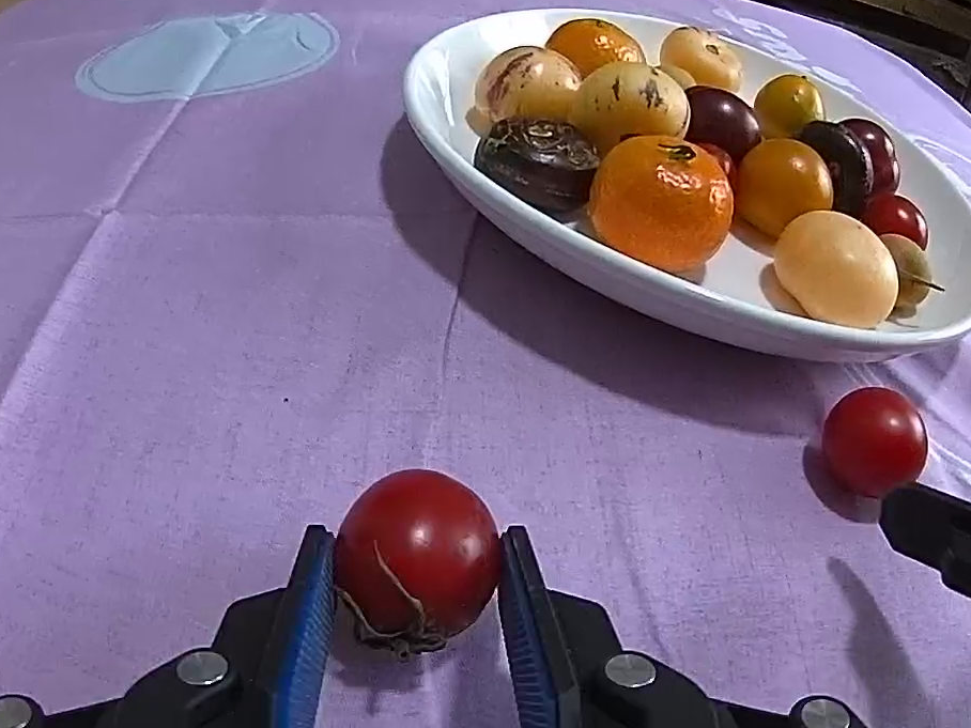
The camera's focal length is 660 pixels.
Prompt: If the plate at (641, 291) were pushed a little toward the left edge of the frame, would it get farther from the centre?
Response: no

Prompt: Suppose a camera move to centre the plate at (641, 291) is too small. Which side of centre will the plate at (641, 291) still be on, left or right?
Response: right

